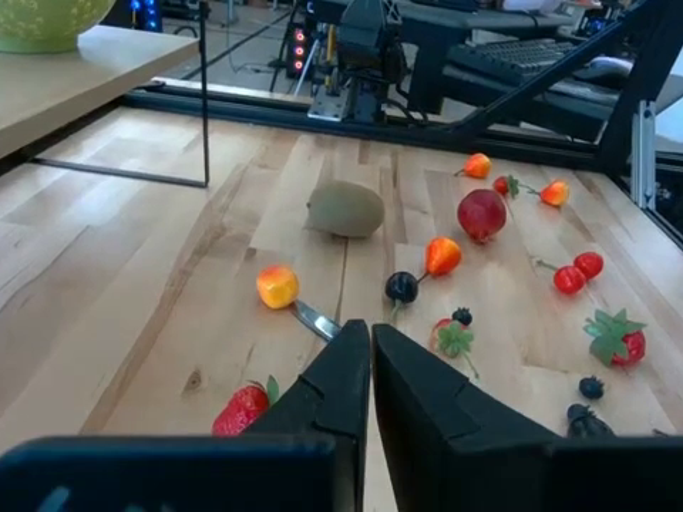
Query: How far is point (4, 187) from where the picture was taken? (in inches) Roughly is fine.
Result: 17 in
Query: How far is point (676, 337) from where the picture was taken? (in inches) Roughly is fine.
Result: 15 in
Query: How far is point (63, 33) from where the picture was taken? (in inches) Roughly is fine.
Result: 12 in
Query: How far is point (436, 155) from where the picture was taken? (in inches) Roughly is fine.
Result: 26 in
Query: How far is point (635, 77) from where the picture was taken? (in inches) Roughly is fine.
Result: 25 in
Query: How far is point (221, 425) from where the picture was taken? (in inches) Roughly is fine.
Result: 9 in
